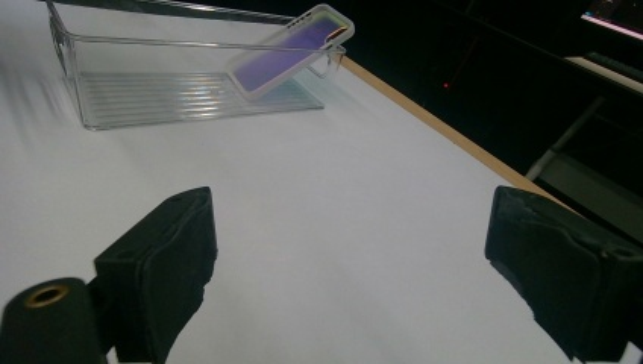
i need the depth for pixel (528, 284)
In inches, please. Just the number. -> 3.1
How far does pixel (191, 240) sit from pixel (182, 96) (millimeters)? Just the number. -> 301
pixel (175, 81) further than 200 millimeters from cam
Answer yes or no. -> Yes.
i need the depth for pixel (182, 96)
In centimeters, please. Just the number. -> 33.4
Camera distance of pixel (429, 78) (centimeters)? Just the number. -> 171.4
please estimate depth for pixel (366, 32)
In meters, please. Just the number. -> 1.513
